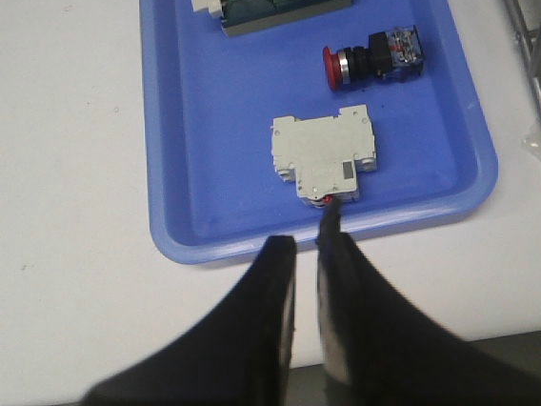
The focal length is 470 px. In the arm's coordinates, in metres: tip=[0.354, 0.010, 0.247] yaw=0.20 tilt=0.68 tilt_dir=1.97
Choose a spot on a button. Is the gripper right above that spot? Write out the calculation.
Button: at (373, 57)
Where the gripper would land: (311, 293)
Offset right in the picture ≈ 0.024 m
Offset up in the picture ≈ 0.179 m
Picture right, in the arm's axes = (cos(yaw), sin(yaw)) = (cos(0.20), sin(0.20)) = (0.980, 0.199)
Picture up, in the arm's axes = (-sin(yaw), cos(yaw)) = (-0.199, 0.980)
Move = offset right × picture right + offset up × picture up = 0.024 × (0.980, 0.199) + 0.179 × (-0.199, 0.980) = (-0.012, 0.180) m
New position = tip + move = (0.354, 0.010) + (-0.012, 0.180) = (0.342, 0.190) m
Length of the move = √((-0.012)² + 0.180²) = 0.180 m
Lined up (within 0.02 m)? 0.180 ≥ 0.02, so no
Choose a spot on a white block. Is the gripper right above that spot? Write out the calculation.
White block: at (324, 153)
Where the gripper would land: (311, 293)
Offset right in the picture ≈ -0.013 m, ignoring height (the point only appears right of the landing spot because of the viewpoint)
Offset up in the picture ≈ 0.101 m
Picture right, in the arm's axes = (cos(yaw), sin(yaw)) = (cos(0.20), sin(0.20)) = (0.980, 0.199)
Picture up, in the arm's axes = (-sin(yaw), cos(yaw)) = (-0.199, 0.980)
Move = offset right × picture right + offset up × picture up = -0.013 × (0.980, 0.199) + 0.101 × (-0.199, 0.980) = (-0.033, 0.096) m
New position = tip + move = (0.354, 0.010) + (-0.033, 0.096) = (0.321, 0.106) m
Length of the move = √((-0.033)² + 0.096²) = 0.102 m
Lined up (within 0.02 m)? 0.102 ≥ 0.02, so no
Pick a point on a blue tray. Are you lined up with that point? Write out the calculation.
Blue tray: at (181, 140)
Where the gripper would land: (311, 293)
Offset right in the picture ≈ -0.135 m
Offset up in the picture ≈ 0.125 m
Picture right, in the arm's axes = (cos(yaw), sin(yaw)) = (cos(0.20), sin(0.20)) = (0.980, 0.199)
Picture up, in the arm's axes = (-sin(yaw), cos(yaw)) = (-0.199, 0.980)
Move = offset right × picture right + offset up × picture up = -0.135 × (0.980, 0.199) + 0.125 × (-0.199, 0.980) = (-0.157, 0.096) m
New position = tip + move = (0.354, 0.010) + (-0.157, 0.096) = (0.197, 0.106) m
Length of the move = √((-0.157)² + 0.096²) = 0.184 m
Lined up (within 0.02 m)? 0.184 ≥ 0.02, so no
